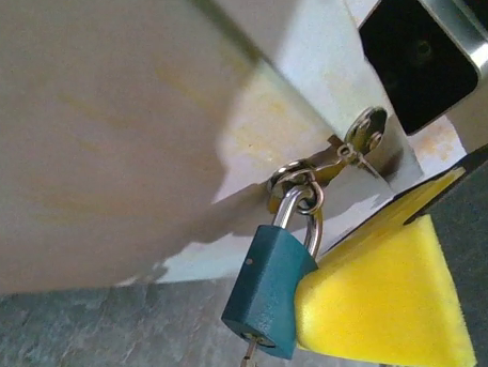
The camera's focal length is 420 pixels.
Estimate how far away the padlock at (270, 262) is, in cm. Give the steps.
Physical span ≈ 1.5 cm
Endpoints: (246, 255), (308, 273)
Span in pixels = √((308 − 246)² + (273 − 255)²) = 65 px
Distance from the camera = focal length × physical span ÷ span in pixels = 420 × 1.5 ÷ 65 = 9.7 cm
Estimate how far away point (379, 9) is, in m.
0.13
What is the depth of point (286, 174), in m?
0.11
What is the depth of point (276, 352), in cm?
9.6
